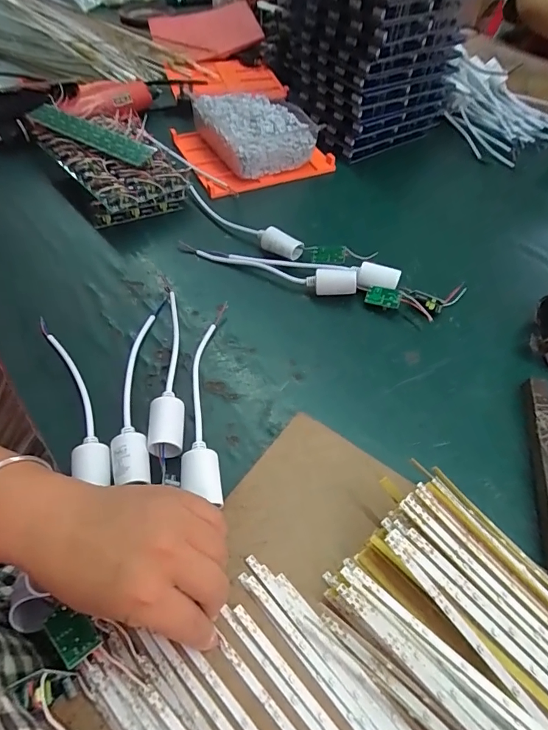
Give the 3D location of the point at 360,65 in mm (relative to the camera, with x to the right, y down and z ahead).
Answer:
(109, -378, 544)

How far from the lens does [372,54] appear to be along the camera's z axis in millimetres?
522

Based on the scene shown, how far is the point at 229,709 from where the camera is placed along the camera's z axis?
0.835ft

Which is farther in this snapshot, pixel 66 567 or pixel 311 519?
pixel 311 519

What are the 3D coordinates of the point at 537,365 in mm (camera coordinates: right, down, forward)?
(256, 1, 420)

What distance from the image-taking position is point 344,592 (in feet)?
0.896

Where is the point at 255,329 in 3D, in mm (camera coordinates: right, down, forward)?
(-19, -36, 435)

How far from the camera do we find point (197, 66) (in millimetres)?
841

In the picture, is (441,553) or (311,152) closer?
(441,553)

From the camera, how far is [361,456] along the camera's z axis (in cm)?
35.1

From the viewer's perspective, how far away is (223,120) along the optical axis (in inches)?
23.28

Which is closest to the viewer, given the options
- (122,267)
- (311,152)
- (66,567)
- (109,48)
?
(66,567)

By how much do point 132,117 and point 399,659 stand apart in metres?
0.708

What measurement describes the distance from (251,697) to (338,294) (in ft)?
1.151

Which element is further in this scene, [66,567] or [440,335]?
[440,335]

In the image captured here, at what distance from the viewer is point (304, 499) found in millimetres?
331

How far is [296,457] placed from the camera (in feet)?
1.144

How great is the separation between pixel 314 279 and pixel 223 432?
193 mm

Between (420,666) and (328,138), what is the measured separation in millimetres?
635

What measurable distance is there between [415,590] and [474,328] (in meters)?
0.277

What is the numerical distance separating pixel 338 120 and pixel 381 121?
0.063 meters

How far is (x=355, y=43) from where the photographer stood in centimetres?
54.1

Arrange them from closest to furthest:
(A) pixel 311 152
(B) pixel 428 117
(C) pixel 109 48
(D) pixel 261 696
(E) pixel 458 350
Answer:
(D) pixel 261 696, (E) pixel 458 350, (A) pixel 311 152, (B) pixel 428 117, (C) pixel 109 48
